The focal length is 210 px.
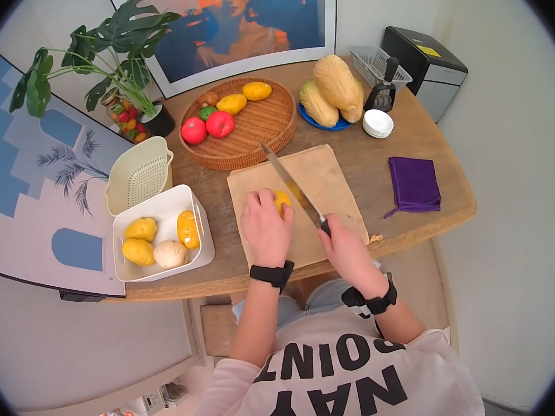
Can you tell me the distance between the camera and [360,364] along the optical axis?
0.207 meters

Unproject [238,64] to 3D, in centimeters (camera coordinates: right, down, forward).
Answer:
(-14.4, -53.3, 65.4)

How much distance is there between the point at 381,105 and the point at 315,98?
8.95 inches

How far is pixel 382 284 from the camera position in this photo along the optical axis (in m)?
0.299

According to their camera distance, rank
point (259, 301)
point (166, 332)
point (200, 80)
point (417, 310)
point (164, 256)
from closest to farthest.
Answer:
point (259, 301) < point (164, 256) < point (200, 80) < point (166, 332) < point (417, 310)

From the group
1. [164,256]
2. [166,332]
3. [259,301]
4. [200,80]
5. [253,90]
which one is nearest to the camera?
[259,301]

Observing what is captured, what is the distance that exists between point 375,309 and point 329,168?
1.076ft

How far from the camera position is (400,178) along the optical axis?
476 mm

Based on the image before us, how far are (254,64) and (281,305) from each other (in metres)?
0.798

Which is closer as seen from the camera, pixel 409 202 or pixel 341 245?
pixel 341 245

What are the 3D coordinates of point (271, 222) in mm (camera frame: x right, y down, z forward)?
(-10, 25, 362)

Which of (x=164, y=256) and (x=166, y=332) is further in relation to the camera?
(x=166, y=332)

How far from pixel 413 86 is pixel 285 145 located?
0.588 meters

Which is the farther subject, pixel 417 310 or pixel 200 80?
pixel 417 310

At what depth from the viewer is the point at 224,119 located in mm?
514

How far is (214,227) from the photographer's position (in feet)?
1.602

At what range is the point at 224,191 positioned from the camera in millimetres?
522

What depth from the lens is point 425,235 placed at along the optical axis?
436 millimetres

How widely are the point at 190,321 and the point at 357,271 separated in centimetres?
114.1

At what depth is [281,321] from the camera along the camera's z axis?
0.434 m

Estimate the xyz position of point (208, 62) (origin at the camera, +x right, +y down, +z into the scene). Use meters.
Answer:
(-0.249, -0.534, 0.618)

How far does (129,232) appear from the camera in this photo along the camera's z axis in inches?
16.49

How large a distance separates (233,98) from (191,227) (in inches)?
15.44
